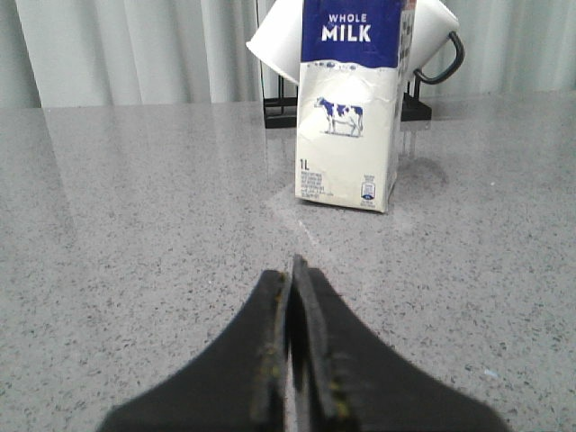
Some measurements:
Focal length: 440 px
Of the point at (441, 388) and the point at (350, 23), which sits deeper in the scene? Answer in a sentence. -> The point at (350, 23) lies farther out.
Next: depth of the point at (347, 26) minus depth of the point at (508, 310). Answer in a sentence. -> The point at (347, 26) sits 0.064 meters further back.
The point at (147, 22): less than 1 meter from camera? -> yes
How far apart are the point at (508, 310) and the point at (337, 413) in real space, point to point? Tell me briefly. -> roughly 0.210 meters
